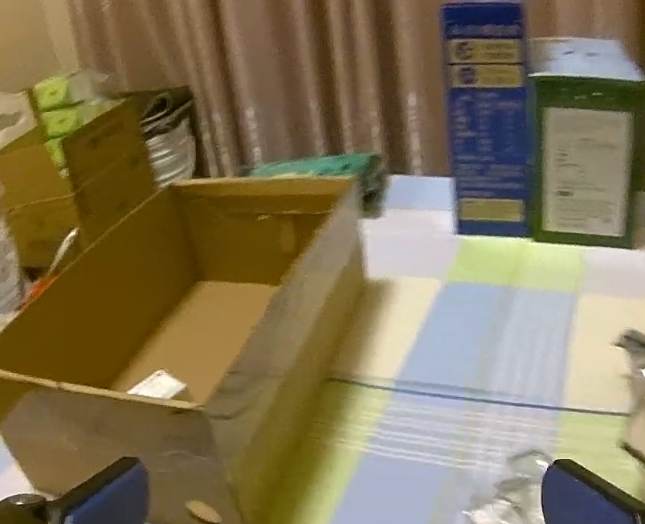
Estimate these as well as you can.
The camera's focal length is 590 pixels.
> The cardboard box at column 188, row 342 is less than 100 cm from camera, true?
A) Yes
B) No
A
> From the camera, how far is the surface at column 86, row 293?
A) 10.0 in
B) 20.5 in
B
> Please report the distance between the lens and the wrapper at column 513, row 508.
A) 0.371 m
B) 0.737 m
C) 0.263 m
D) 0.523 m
A
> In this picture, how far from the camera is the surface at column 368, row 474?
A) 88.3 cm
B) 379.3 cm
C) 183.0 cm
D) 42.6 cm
D
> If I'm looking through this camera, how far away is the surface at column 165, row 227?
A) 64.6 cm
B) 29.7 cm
A
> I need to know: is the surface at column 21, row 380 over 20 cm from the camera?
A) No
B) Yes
B
